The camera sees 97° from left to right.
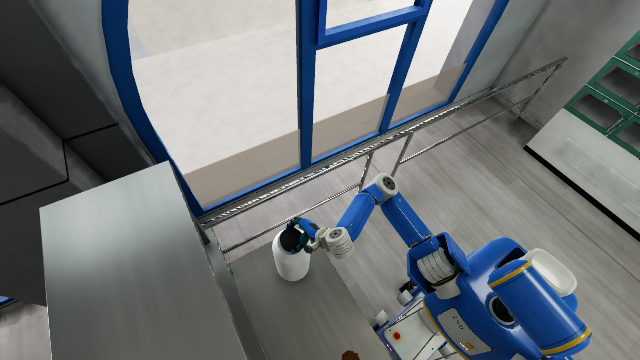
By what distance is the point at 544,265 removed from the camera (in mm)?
854

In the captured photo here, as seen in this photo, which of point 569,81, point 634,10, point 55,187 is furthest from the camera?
point 569,81

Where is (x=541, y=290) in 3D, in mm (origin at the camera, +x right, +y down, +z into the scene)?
(517, 258, 661)

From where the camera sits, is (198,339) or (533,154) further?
(533,154)

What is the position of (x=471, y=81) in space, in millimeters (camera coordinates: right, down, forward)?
(1591, -1035, 2975)

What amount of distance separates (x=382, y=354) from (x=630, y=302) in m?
2.317

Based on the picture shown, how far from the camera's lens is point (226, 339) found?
17.74 inches

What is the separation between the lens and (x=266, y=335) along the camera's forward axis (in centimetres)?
108.1

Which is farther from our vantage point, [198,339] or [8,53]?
[8,53]

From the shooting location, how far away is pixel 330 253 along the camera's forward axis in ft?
7.171

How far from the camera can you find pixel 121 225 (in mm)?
548

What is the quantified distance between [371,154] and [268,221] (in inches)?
40.57

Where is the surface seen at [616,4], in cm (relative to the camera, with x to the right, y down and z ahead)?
(231.6, -137.1, 221.2)

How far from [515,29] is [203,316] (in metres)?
3.396

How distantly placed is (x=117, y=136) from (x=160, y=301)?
108.6 centimetres

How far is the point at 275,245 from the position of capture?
1016 millimetres

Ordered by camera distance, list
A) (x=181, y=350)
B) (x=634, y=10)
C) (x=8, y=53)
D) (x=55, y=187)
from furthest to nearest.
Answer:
(x=634, y=10)
(x=55, y=187)
(x=8, y=53)
(x=181, y=350)

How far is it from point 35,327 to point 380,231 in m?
2.425

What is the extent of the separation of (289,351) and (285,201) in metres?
1.450

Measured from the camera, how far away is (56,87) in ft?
3.307

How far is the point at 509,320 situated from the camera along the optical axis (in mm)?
829

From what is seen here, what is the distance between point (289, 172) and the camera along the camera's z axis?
242.1cm

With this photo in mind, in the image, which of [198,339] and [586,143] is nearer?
[198,339]
